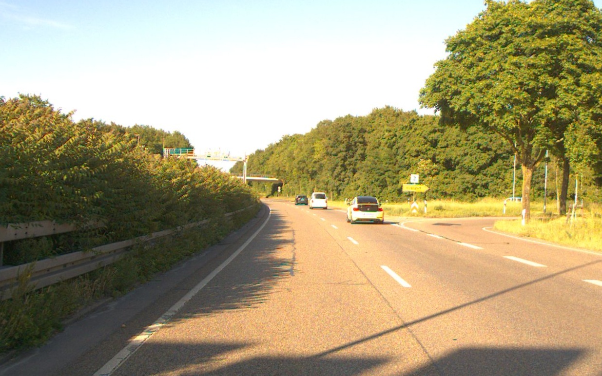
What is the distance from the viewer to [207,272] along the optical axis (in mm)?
16112

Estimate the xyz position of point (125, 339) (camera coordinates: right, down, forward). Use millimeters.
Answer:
(-1899, 1557, 8595)

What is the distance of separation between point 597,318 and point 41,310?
6.88 metres

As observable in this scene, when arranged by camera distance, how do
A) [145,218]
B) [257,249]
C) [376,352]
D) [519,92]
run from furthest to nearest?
1. [519,92]
2. [257,249]
3. [145,218]
4. [376,352]

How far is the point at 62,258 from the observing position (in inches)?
383

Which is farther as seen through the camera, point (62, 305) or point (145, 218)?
point (145, 218)

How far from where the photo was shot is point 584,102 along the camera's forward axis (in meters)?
39.9

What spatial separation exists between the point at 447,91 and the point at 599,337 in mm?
35661

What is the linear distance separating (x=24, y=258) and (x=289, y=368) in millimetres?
3605

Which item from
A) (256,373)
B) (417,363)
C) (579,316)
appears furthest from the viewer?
(579,316)

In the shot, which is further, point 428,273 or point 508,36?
point 508,36

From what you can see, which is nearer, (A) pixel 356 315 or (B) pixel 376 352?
(B) pixel 376 352

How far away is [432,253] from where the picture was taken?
21666 millimetres

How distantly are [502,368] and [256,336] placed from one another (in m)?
2.83

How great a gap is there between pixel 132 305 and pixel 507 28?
36.8m

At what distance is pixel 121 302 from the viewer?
11.6 m

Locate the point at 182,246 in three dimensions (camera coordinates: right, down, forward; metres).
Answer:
(-2.65, 1.24, 17.81)

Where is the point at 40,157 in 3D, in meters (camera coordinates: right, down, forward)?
(-2.98, -0.33, 9.19)

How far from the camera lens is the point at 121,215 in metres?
12.9

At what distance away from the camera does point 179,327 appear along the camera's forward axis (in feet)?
30.9

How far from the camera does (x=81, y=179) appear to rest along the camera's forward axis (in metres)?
10.5

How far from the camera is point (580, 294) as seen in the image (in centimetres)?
1261

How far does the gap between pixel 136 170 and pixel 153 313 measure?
13.4 feet
